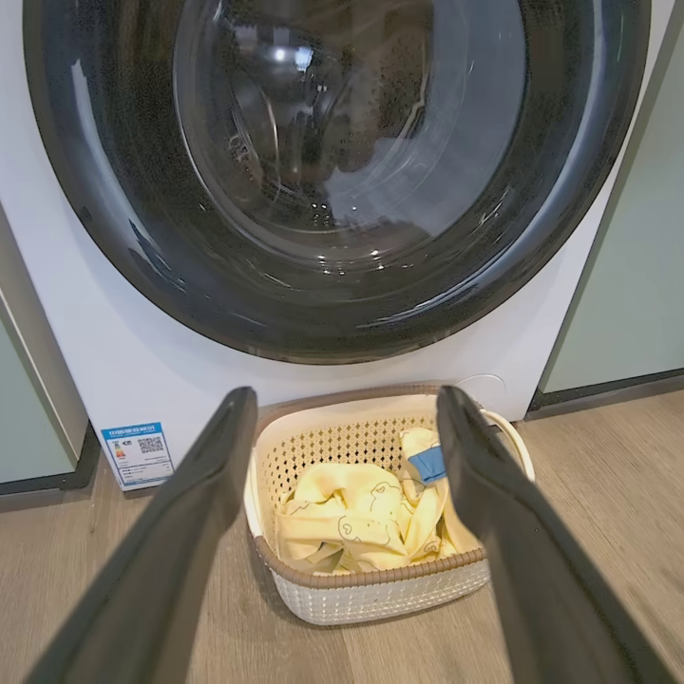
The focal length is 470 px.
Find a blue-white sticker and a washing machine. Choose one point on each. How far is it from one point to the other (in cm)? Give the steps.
Blue-white sticker: pixel (136, 443), depth ≈ 56.3 cm
Washing machine: pixel (305, 174), depth ≈ 43.7 cm
Gap in the image plane ≈ 35.8 cm
Depth gap = 56.3 - 43.7 = 12.6 cm
Straight-line distance = √(gap in the image plane² + depth gap²) = √(35.8² + 12.6²) = 38.0 cm
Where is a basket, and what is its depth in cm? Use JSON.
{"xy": [338, 428], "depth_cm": 60.5}
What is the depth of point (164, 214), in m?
0.399
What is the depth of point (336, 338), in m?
0.491
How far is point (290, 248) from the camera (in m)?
0.466
